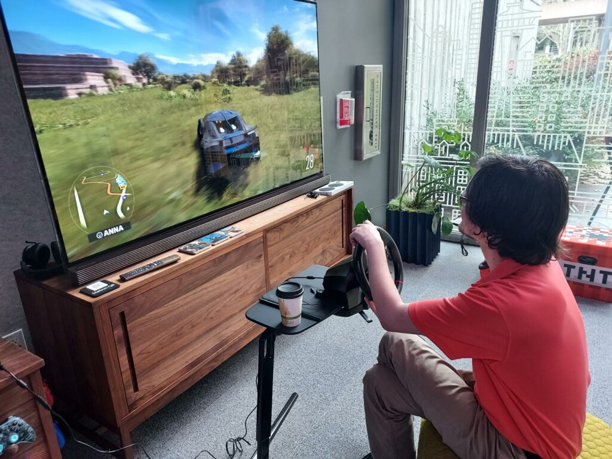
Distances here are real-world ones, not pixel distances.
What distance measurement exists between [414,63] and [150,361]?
3185mm

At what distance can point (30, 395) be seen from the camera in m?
1.31

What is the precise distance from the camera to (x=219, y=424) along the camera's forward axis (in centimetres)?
183

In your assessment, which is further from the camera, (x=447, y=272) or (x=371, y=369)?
(x=447, y=272)

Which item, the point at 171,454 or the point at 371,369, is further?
the point at 171,454

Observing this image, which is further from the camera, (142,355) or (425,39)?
(425,39)

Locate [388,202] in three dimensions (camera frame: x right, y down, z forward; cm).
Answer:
(78, -26, 405)

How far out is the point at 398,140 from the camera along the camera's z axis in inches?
151

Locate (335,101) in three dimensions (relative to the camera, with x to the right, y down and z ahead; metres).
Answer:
(0.21, -0.90, 3.02)

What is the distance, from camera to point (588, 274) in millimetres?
2746

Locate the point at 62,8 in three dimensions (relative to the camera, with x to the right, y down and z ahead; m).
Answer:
(-0.78, -0.71, 1.36)

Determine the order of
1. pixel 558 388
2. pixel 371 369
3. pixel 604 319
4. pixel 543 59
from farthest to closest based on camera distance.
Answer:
pixel 543 59
pixel 604 319
pixel 371 369
pixel 558 388

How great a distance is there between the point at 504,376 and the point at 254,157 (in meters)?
1.59

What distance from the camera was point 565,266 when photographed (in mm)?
2814

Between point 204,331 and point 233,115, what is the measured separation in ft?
3.37

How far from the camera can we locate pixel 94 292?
4.69 feet

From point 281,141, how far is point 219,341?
1.15 metres

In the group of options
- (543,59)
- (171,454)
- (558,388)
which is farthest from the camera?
(543,59)

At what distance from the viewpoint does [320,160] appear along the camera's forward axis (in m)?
2.81

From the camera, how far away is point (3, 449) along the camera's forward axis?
1229 millimetres

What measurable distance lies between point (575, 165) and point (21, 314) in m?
3.65

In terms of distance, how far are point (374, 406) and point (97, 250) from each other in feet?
3.66

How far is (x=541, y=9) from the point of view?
313 cm
